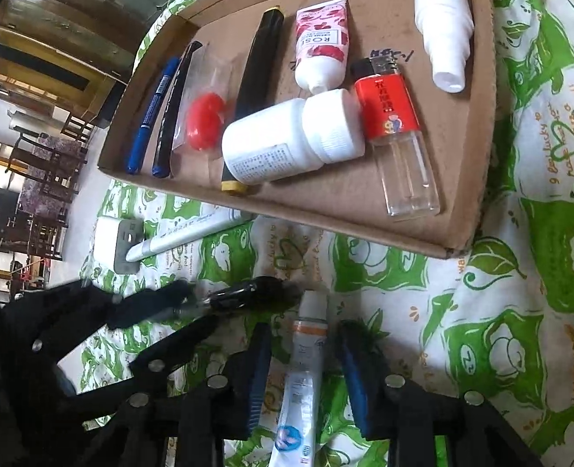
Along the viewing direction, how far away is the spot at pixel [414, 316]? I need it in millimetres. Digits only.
93
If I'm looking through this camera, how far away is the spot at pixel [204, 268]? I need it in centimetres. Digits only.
15.9
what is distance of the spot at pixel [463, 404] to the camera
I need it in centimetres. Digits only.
5.4
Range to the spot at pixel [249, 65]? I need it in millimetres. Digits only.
143
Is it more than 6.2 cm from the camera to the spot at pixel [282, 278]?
Yes
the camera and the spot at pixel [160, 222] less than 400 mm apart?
Yes
